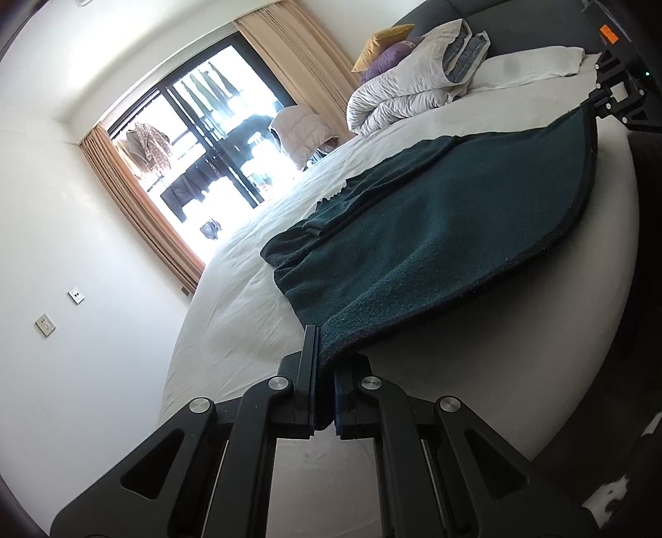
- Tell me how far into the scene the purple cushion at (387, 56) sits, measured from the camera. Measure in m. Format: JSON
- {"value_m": 0.969}
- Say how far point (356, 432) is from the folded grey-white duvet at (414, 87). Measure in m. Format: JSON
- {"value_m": 1.285}
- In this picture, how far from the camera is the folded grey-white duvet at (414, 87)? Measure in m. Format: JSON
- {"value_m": 0.913}
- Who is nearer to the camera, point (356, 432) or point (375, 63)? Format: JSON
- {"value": "point (356, 432)"}
